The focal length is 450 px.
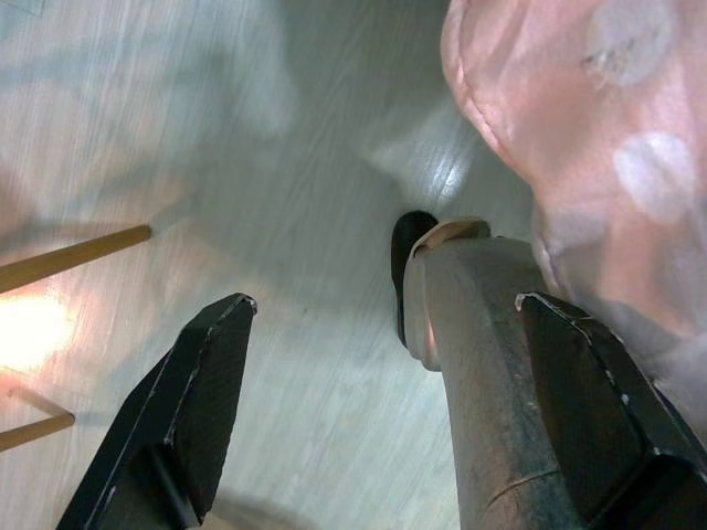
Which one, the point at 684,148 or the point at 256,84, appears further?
the point at 256,84

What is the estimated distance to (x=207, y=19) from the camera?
526 mm

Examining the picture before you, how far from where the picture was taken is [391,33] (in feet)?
1.700

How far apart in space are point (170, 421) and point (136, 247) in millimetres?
605

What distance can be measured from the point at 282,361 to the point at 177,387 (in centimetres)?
57.5

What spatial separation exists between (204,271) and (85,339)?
0.211m

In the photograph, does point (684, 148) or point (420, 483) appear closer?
point (684, 148)

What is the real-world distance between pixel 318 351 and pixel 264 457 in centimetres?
20.2

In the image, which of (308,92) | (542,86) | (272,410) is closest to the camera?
(542,86)

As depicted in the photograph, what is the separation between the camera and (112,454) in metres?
0.064

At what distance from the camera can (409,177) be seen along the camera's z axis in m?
0.566

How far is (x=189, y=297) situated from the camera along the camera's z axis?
0.617 m

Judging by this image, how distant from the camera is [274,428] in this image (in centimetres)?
66.6

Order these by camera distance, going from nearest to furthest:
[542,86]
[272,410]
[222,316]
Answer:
[222,316] → [542,86] → [272,410]

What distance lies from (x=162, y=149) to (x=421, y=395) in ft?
1.582

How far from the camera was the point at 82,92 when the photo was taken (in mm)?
555

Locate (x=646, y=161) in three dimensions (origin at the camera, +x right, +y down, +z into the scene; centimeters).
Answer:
(6.2, -2.2, 9.7)

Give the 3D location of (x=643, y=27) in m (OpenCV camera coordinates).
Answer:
(0.060, -0.050, 0.094)

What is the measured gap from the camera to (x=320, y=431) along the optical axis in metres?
0.670

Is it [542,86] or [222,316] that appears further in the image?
[542,86]

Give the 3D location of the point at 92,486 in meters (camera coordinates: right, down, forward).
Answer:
(-0.036, 0.030, 0.061)

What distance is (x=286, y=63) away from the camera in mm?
532

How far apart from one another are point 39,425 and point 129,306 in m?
0.262
